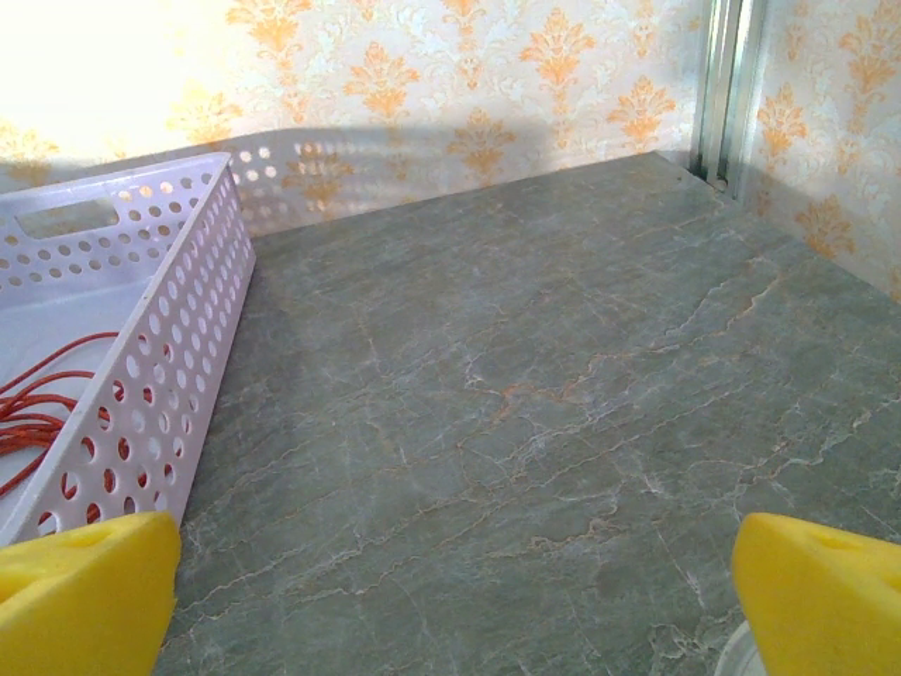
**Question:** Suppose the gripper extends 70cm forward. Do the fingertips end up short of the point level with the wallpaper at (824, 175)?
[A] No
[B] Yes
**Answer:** A

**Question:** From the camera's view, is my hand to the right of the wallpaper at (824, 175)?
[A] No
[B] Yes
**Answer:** A

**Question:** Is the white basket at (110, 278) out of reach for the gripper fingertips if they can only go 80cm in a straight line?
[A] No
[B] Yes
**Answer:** A

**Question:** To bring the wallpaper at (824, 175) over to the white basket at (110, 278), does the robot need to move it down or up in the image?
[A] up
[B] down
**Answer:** B

